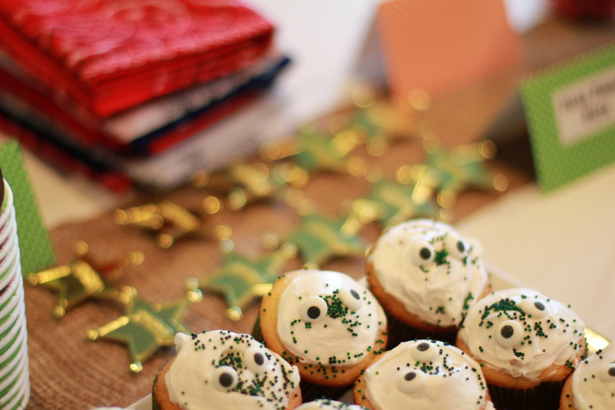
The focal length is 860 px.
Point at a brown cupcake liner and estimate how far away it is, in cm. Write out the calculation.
Pixel: (528, 397)
Edge pixels: (491, 399), (561, 394)
Apparent size = √((561 - 491)² + (399 - 394)²) = 70 px
Real size ≈ 3.9 cm
Depth = focal length · real size / apparent size = 860 · 3.9 / 70 = 47.9 cm
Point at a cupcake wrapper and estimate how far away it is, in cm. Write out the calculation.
Pixel: (413, 333)
Edge pixels: (388, 330), (455, 337)
Apparent size = √((455 - 388)² + (337 - 330)²) = 67 px
Real size ≈ 4.0 cm
Depth = focal length · real size / apparent size = 860 · 4.0 / 67 = 51.3 cm
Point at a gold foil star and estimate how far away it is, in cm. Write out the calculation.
Pixel: (82, 278)
Edge pixels: (32, 285), (143, 261)
Apparent size = √((143 - 32)² + (285 - 261)²) = 114 px
Real size ≈ 7.5 cm
Depth = focal length · real size / apparent size = 860 · 7.5 / 114 = 56.6 cm
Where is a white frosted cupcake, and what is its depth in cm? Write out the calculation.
Pixel: (423, 379)
Edge pixels: (357, 380), (483, 379)
Apparent size = √((483 - 357)² + (380 - 379)²) = 126 px
Real size ≈ 6.6 cm
Depth = focal length · real size / apparent size = 860 · 6.6 / 126 = 45.0 cm
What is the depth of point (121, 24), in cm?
64.4
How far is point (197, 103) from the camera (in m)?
0.656
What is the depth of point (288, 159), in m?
0.731
